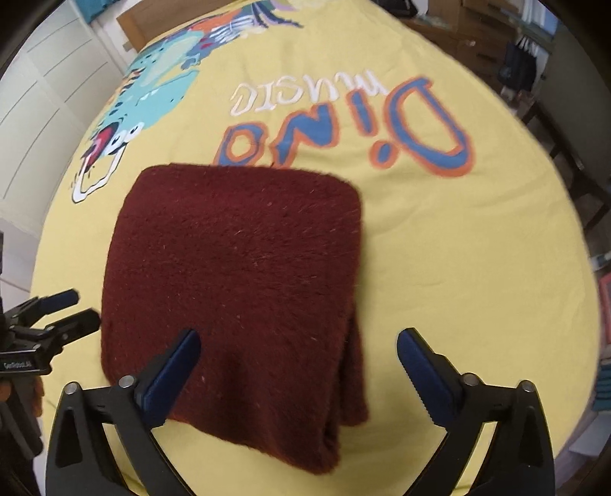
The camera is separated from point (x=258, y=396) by 13.3 cm.
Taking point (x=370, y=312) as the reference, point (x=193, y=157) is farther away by 10.2 cm.
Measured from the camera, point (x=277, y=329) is 14.4 cm away.
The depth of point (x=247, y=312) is 15.1 cm.
